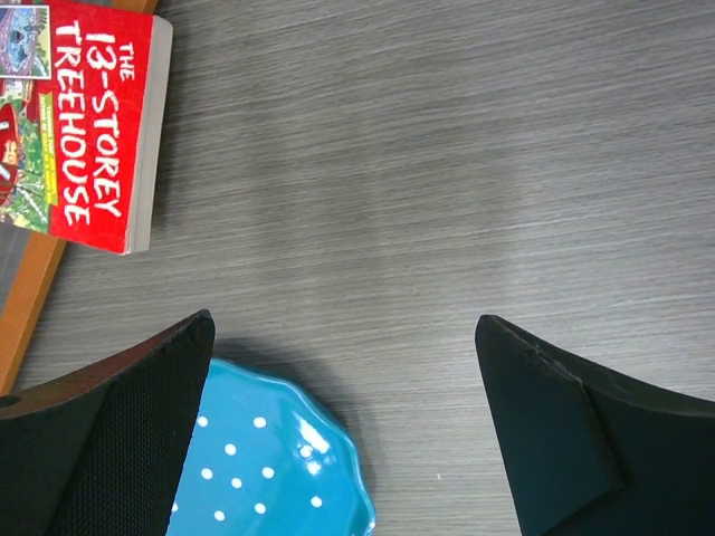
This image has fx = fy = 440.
I need to move sideways to line up with the red book at pixel (83, 67), and the move is 14.5 centimetres left.
In the photo, the blue scalloped plate at pixel (272, 468) is found to the left of the gripper.
Looking down the gripper's axis, the fingertips are behind the blue scalloped plate at pixel (272, 468) by 0.5 centimetres.
Seen from the camera, the red book at pixel (83, 67) lies at a depth of 23.6 centimetres.
